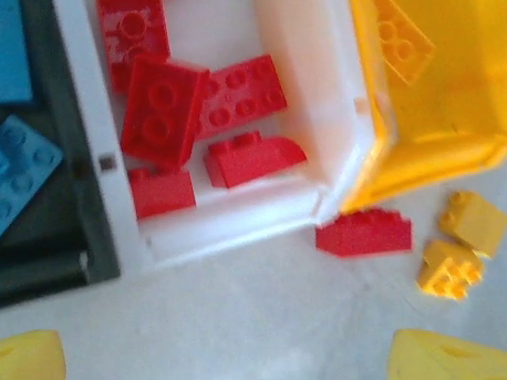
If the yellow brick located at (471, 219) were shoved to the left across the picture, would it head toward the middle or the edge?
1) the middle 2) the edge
1) the middle
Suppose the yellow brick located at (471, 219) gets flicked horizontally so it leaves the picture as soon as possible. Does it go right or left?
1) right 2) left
1) right
